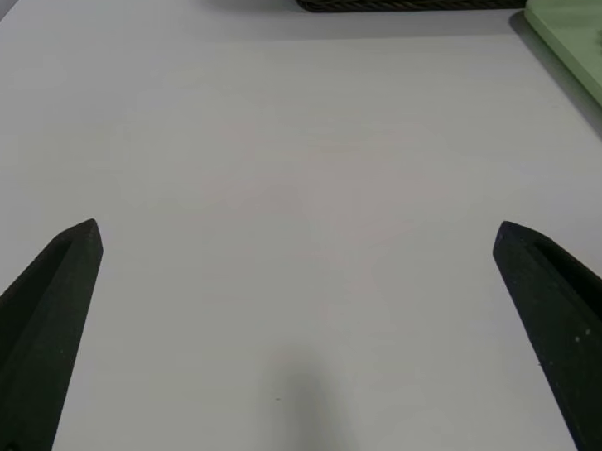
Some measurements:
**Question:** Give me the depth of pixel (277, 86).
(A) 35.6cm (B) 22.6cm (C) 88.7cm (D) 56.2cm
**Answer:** (A) 35.6cm

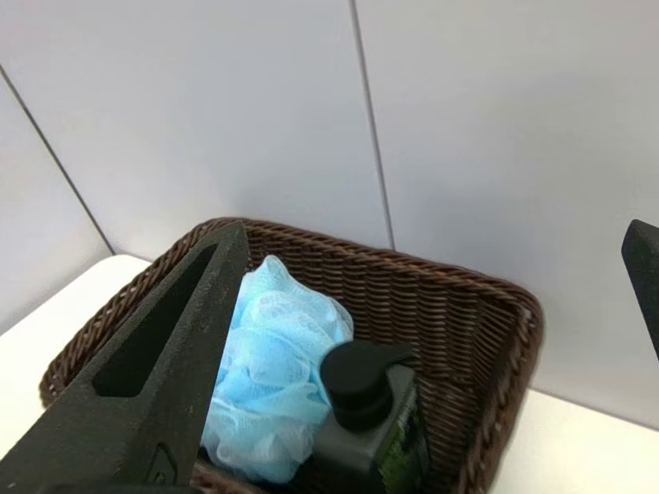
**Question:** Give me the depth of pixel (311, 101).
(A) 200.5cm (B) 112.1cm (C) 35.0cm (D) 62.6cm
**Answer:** (C) 35.0cm

